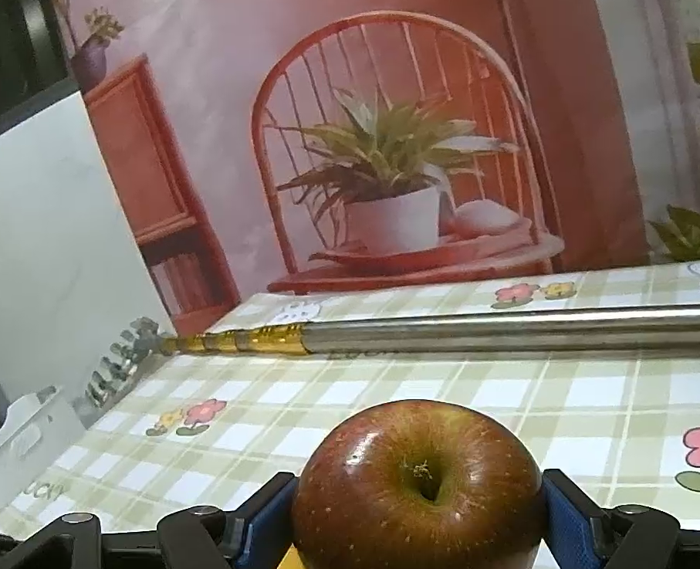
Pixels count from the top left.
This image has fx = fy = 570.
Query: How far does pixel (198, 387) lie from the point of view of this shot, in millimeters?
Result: It's 563 millimeters away.
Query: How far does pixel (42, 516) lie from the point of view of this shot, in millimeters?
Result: It's 428 millimeters away.
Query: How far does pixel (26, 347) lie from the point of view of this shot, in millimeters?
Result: It's 1470 millimeters away.
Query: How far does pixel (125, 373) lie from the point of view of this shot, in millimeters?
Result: It's 718 millimeters away.
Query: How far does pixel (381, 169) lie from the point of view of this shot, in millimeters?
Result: It's 783 millimeters away.
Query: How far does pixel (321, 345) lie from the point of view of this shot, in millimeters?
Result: It's 525 millimeters away.
